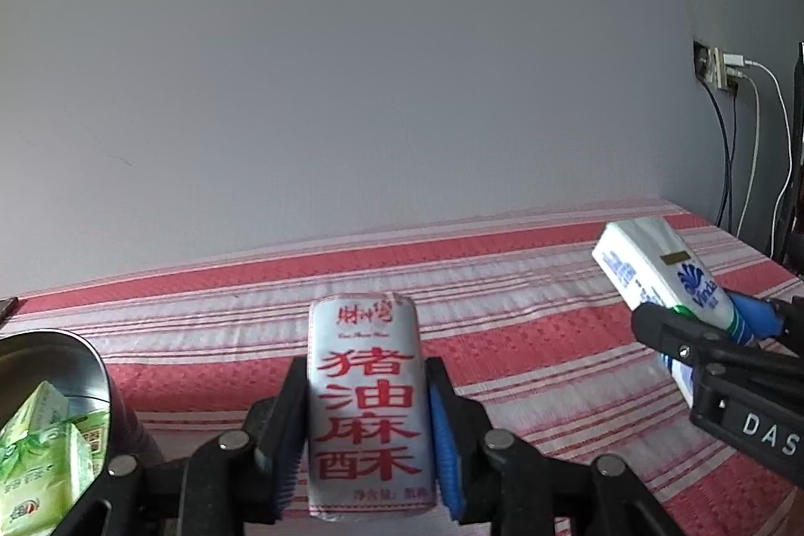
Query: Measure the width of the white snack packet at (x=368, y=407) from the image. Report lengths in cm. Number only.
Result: 3.2
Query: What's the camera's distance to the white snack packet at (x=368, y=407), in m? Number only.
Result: 0.095
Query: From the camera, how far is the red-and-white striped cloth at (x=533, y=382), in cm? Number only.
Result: 21.3
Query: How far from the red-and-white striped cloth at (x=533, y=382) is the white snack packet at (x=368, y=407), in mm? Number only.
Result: 159
